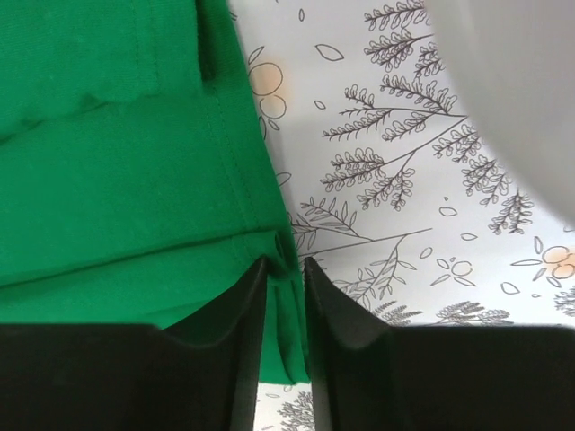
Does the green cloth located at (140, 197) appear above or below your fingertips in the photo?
above

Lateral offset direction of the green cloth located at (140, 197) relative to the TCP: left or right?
left

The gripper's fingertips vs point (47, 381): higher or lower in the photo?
higher

